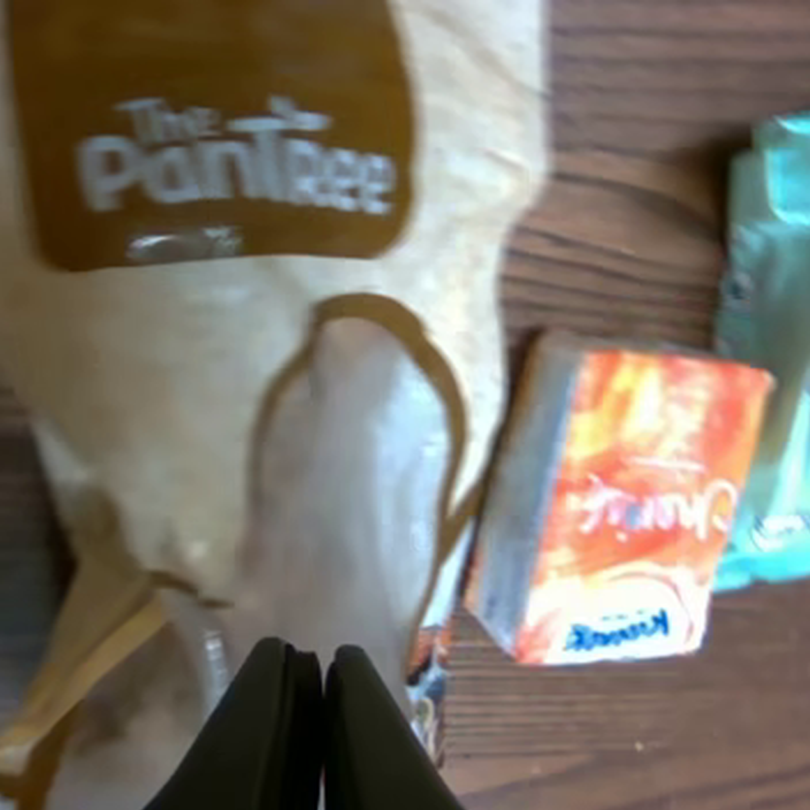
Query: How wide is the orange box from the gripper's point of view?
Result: The width across the orange box works out to 0.055 metres.
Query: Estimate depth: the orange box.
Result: The orange box appears at a camera distance of 0.161 metres.
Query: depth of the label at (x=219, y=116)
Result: The distance between the lens and the label at (x=219, y=116) is 0.144 metres.
